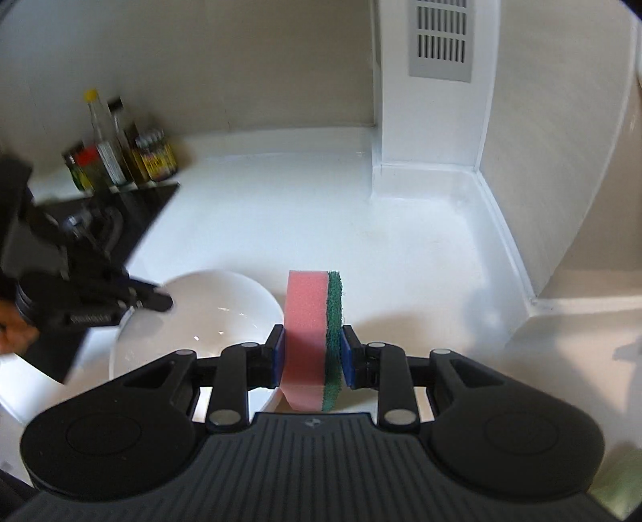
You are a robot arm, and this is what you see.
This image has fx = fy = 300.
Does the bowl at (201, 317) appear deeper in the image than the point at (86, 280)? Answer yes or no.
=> Yes.
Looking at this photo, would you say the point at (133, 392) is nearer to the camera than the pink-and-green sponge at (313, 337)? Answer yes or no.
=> Yes.
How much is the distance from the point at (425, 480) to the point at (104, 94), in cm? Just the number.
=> 77.2
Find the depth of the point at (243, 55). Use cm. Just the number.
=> 42.5
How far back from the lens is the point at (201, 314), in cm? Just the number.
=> 27.1
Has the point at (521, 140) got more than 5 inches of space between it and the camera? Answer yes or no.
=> Yes.
